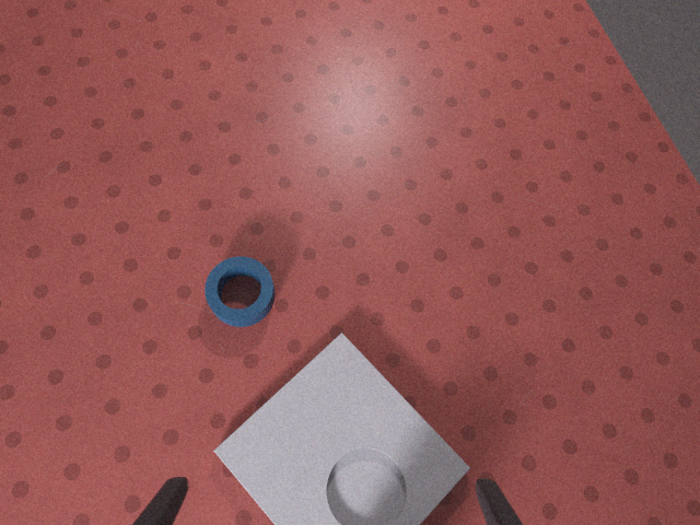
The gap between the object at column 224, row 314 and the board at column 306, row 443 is 50 mm.
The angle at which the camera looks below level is 70°.
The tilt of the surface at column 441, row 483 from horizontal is 0°.
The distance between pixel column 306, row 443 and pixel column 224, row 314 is 107 mm.
